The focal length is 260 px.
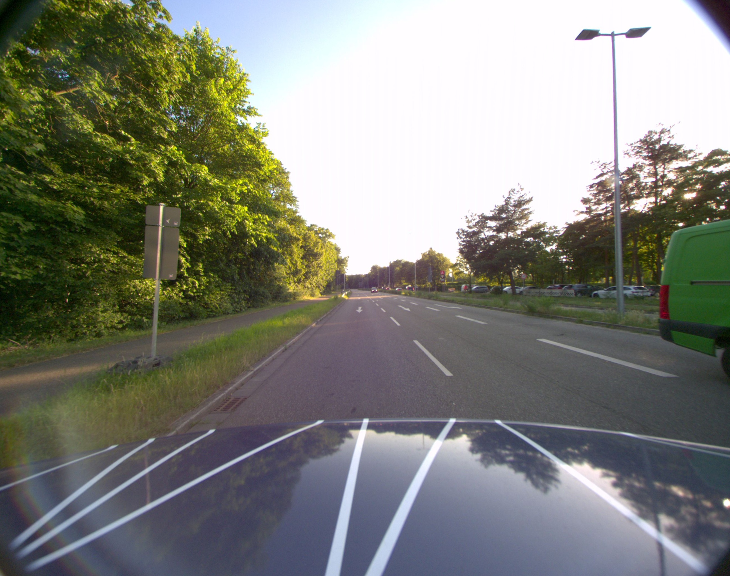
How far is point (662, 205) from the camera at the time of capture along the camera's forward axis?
29708 mm

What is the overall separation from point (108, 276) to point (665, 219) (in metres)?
51.0

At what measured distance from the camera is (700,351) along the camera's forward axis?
3821 millimetres

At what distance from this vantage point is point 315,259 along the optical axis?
34.9 m

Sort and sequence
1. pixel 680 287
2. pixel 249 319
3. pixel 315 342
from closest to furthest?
pixel 680 287 < pixel 315 342 < pixel 249 319

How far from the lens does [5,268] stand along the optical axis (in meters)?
5.56

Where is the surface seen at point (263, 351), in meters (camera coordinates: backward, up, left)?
(-6.04, -1.42, 2.42)

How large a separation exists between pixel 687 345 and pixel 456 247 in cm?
3771

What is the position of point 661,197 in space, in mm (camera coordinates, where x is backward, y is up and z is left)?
(-29202, 10681, -33618)

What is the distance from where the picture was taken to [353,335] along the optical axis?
9.05 m

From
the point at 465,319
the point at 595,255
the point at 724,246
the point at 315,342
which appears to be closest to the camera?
the point at 724,246

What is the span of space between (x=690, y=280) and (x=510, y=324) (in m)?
6.80

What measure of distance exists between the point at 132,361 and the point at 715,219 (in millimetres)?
45930

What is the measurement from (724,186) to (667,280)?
127 feet

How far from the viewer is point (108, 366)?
5.38 metres

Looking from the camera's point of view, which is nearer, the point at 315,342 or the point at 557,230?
the point at 315,342

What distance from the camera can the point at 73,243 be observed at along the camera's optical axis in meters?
6.43

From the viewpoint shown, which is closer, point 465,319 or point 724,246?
point 724,246

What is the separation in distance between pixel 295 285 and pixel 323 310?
1794 centimetres

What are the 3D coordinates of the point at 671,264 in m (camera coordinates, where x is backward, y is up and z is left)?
(-4.19, 0.44, -4.99)

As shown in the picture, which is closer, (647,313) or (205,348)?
(647,313)

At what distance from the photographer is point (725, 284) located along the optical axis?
3.56 m

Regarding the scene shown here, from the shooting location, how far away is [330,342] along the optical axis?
323 inches
